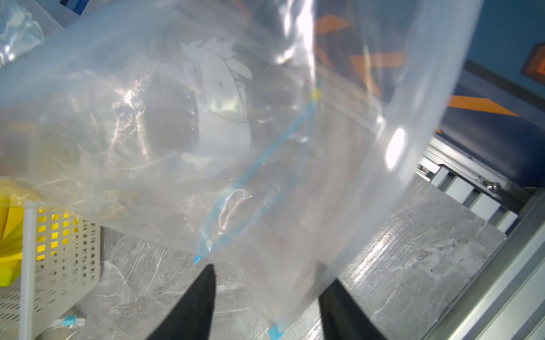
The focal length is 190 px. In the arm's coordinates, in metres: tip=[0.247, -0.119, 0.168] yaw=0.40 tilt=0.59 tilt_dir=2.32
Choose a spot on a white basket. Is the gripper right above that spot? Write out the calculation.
White basket: pixel (61, 238)
Spot straight below the gripper: (295, 219)
Error right in the image ≈ -0.293 m
Error up in the image ≈ -0.025 m
Image right, in the arm's axes = (cos(yaw), sin(yaw)) = (cos(0.40), sin(0.40)) = (0.921, 0.389)
Image up, in the arm's axes = (-sin(yaw), cos(yaw)) = (-0.389, 0.921)
Move = error right * image right + error up * image up = -0.293 * (0.921, 0.389) + (-0.025) * (-0.389, 0.921) = (-0.260, -0.137) m
Goal = tip + move = (0.247, -0.119) + (-0.260, -0.137) = (-0.013, -0.256) m
Distance to move = sqrt((-0.260)^2 + (-0.137)^2) = 0.294 m
Lined up (within 0.02 m)? 0.294 >= 0.02, so no
